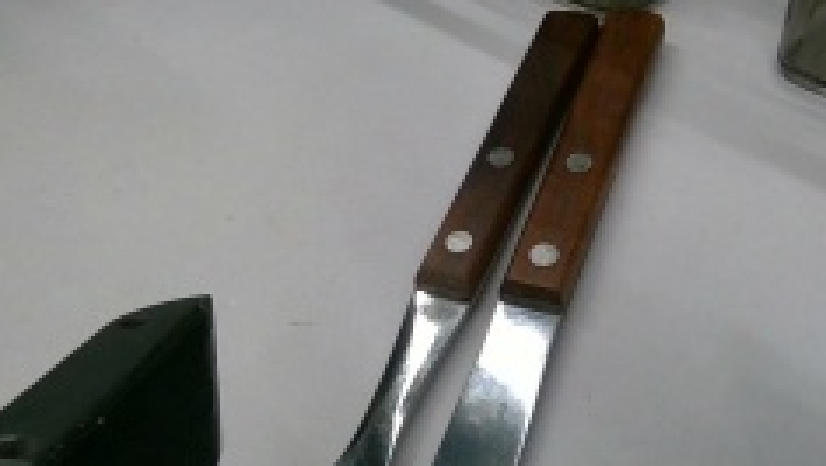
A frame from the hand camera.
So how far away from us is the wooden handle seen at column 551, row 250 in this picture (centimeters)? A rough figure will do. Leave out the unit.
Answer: 15
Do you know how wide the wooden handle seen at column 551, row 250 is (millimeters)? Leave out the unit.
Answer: 14
